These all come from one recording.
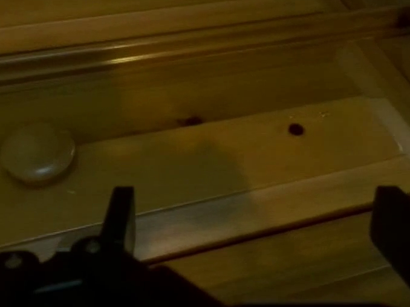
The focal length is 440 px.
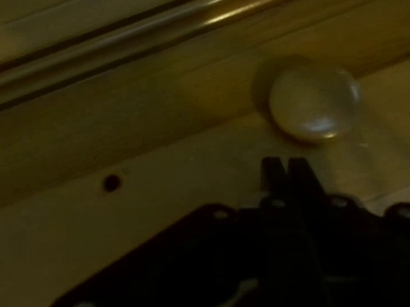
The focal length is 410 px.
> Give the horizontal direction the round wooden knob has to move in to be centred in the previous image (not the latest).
right
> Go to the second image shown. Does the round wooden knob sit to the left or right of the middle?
right
